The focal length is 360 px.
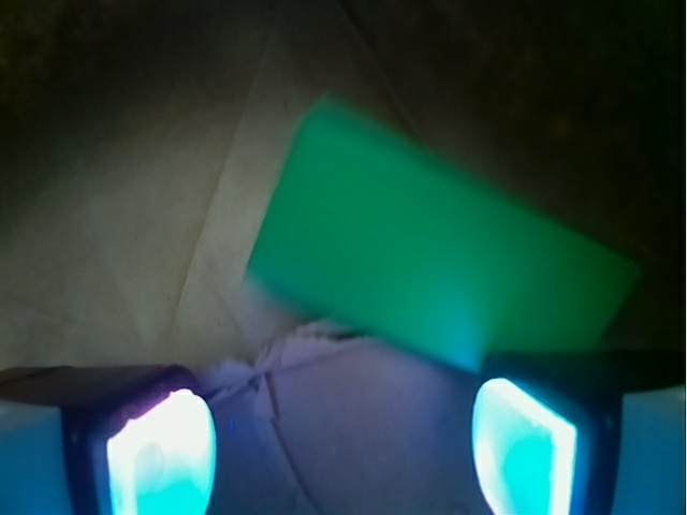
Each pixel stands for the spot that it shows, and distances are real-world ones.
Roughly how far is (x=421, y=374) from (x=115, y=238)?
9.0cm

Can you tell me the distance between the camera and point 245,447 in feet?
0.292

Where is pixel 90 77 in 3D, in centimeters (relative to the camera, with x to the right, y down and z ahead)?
(-7.3, -5.7, 10.2)

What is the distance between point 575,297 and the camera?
0.268ft

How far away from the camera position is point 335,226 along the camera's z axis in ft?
0.293

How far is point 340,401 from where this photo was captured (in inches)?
3.53

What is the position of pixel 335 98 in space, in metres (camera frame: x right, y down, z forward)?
(0.003, -0.046, 0.099)

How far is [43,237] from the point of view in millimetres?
97

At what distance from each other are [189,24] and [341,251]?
0.085m

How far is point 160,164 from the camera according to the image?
9.9 cm

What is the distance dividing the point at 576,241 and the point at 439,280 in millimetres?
35

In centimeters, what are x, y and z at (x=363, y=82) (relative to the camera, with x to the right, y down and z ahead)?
(1.0, -5.1, 9.9)

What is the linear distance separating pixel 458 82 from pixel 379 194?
0.123 ft

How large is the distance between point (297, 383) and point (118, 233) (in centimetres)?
6.4

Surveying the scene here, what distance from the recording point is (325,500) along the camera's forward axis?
0.288ft

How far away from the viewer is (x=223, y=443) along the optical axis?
89 millimetres

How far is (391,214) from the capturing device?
0.088 metres

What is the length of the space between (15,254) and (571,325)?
0.152m
